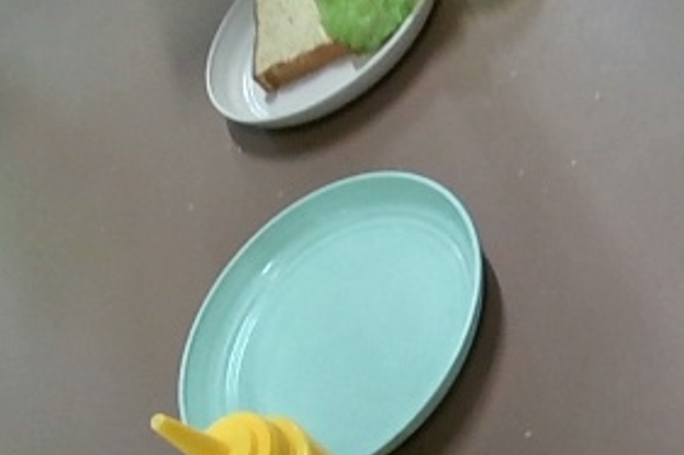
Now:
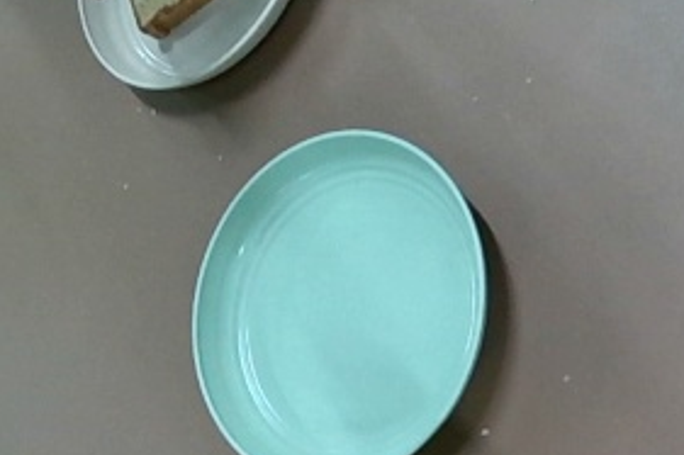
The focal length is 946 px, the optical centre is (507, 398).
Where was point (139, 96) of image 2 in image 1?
[232, 133]
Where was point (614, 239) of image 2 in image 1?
[613, 310]
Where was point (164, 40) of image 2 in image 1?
[271, 92]
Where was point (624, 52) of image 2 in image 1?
[668, 150]
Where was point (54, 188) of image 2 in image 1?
[130, 201]
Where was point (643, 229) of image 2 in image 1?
[643, 305]
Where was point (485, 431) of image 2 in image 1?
out of view
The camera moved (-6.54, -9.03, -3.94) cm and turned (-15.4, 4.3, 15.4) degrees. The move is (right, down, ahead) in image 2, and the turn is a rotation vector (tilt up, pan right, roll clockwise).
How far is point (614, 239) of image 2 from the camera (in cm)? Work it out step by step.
In image 1: (613, 310)
Lens distortion: small
With the camera's turn undone = (613, 310) rotated by (15.4, -4.3, -15.4) degrees = (482, 27)
Disparity in y = 27 − 239 = -212 px
Pixels from centre = 27 − 398 = -371 px
Depth = (focal length × move down − pixels from centre × move ahead) / disparity = (946 × (-9.03) − (-371) × (-3.94)) / (-212) = (-8542.38 − 1461.74) / (-212) = -10004.12 / (-212) = 47.2 cm
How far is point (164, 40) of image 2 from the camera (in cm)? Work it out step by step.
In image 1: (271, 92)
Lens distortion: small
With the camera's turn undone = (271, 92) rotated by (15.4, -4.3, -15.4) degrees = (36, -133)
Disparity in y = -133 − 40 = -173 px
Pixels from centre = -133 − 398 = -531 px
Depth = (focal length × move down − pixels from centre × move ahead) / disparity = (946 × (-9.03) − (-531) × (-3.94)) / (-173) = (-8542.38 − 2092.14) / (-173) = -10634.52 / (-173) = 61.5 cm
